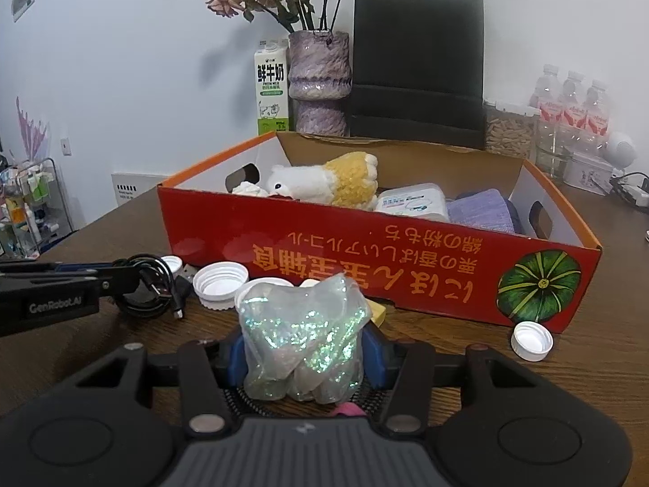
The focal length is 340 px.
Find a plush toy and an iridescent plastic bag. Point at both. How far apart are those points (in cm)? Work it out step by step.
Plush toy: pixel (344, 180), depth ≈ 32.1 cm
Iridescent plastic bag: pixel (302, 334), depth ≈ 11.9 cm
Difference across the image ≈ 10.4 cm
Depth difference = 32.1 − 11.9 = 20.2 cm
Straight-line distance = √(difference across the image² + depth difference²) = √(10.4² + 20.2²) = 22.7 cm
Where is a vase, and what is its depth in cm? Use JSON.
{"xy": [319, 71], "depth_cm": 59.4}
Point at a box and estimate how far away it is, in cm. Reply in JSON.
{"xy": [424, 265], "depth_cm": 19.7}
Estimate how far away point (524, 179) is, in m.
0.32
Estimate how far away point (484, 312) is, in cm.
19.8
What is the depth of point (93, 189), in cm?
127.6
